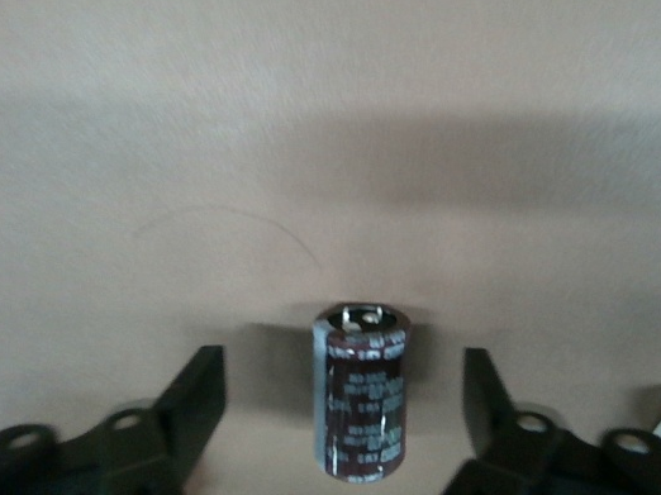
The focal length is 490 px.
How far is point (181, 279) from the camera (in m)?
0.168
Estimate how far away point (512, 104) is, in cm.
15.6
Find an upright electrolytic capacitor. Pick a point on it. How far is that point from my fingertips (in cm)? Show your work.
Where the fingertips would meet: at (343, 382), depth ≈ 16.4 cm
Upright electrolytic capacitor: at (360, 391), depth ≈ 14.1 cm
Ahead = object depth - fingertip depth = 14.1 - 16.4 = -2.3 cm
Right of the fingertips ≈ 0.6 cm
Down from the fingertips ≈ -0.6 cm
Distance = √(ahead² + right² + down²) = √((-2.3)² + 0.6² + (-0.6)²) = 2.5 cm
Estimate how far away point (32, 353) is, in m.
0.174
